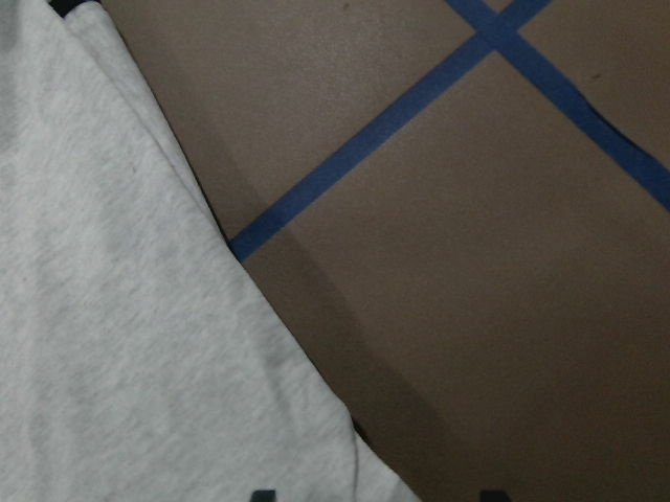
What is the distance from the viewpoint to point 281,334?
0.172 meters

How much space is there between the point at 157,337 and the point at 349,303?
7.5 centimetres

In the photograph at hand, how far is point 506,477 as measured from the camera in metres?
0.154

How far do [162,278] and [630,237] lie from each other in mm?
170

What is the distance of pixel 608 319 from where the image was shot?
156 millimetres

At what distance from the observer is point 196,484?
173 millimetres

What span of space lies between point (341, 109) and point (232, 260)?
7.3cm

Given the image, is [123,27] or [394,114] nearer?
[394,114]

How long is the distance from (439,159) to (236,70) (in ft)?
0.313

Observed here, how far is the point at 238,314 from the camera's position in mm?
177

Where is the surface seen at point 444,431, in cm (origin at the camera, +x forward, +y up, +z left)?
(16.1, -6.1, -3.6)

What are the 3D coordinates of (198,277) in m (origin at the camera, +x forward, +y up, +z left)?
(0.187, -0.011, 0.053)

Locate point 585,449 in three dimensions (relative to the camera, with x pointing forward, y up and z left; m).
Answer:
(0.151, -0.062, -0.078)

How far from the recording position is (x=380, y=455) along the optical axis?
164mm

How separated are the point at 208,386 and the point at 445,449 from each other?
0.085 meters

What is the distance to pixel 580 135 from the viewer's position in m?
0.168

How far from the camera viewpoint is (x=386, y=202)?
0.180m

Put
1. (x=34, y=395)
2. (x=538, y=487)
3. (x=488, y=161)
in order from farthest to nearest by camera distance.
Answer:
1. (x=34, y=395)
2. (x=488, y=161)
3. (x=538, y=487)

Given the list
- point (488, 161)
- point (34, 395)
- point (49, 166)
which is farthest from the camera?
point (49, 166)

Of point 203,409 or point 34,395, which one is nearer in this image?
point 203,409

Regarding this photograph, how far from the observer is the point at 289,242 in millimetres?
186

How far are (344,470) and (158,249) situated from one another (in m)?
0.110

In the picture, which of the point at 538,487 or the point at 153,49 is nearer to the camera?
the point at 538,487
